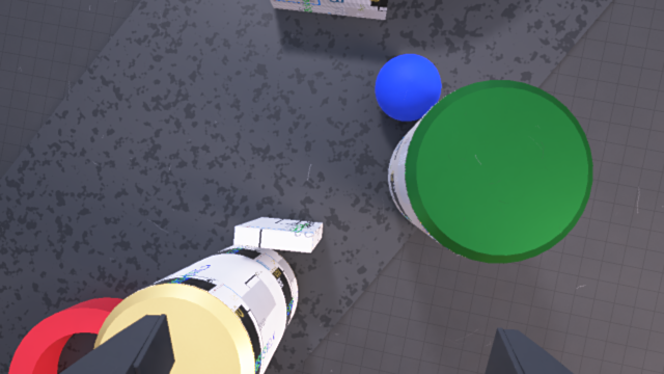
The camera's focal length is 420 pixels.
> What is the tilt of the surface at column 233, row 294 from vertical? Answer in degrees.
0 degrees
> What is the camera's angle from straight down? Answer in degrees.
4 degrees
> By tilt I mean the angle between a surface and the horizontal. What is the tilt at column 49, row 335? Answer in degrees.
0 degrees
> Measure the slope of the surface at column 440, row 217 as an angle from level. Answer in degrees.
0 degrees
